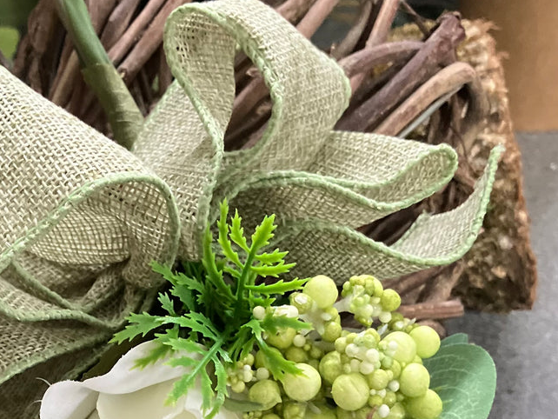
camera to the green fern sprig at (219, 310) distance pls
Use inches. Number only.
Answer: 13.5
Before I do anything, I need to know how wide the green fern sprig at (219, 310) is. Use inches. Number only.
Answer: 1.8
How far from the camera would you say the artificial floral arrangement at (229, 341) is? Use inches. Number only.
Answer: 13.2
